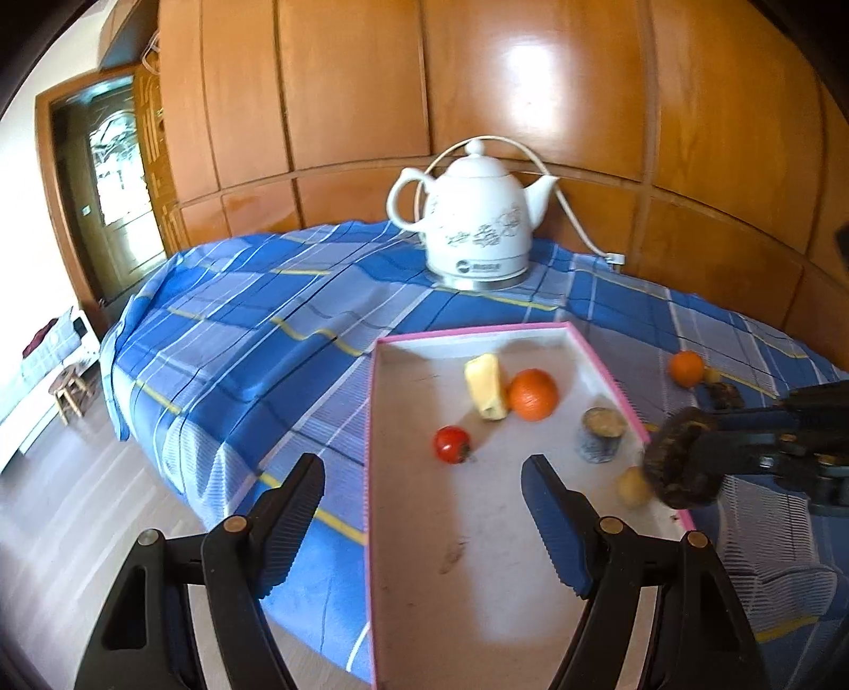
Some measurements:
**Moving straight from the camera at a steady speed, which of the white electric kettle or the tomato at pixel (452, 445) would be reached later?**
the white electric kettle

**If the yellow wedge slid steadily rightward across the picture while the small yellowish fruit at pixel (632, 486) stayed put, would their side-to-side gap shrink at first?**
yes

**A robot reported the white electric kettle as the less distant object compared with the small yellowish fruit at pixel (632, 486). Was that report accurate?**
no

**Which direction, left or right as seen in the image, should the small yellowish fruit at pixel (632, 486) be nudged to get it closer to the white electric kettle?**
left

